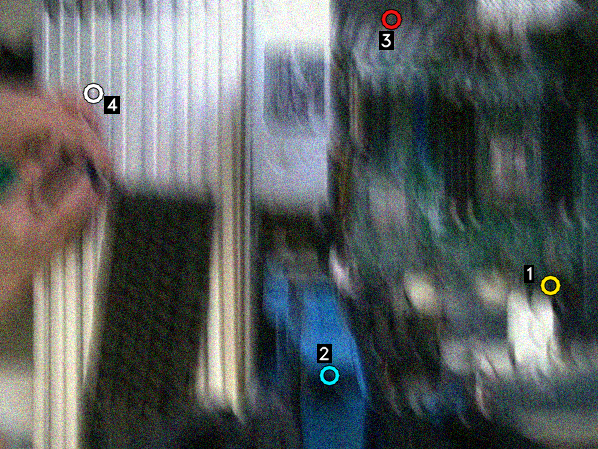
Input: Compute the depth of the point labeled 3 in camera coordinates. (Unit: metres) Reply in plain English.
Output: 0.394 metres or so.
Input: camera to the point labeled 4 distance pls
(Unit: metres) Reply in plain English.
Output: Depth: 0.480 metres.
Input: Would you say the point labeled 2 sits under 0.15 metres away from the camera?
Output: Yep
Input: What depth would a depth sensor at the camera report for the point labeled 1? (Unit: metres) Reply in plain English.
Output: About 0.467 metres from the camera.
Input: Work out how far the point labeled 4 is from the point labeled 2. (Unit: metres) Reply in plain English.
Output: Straight line: 0.516 metres.
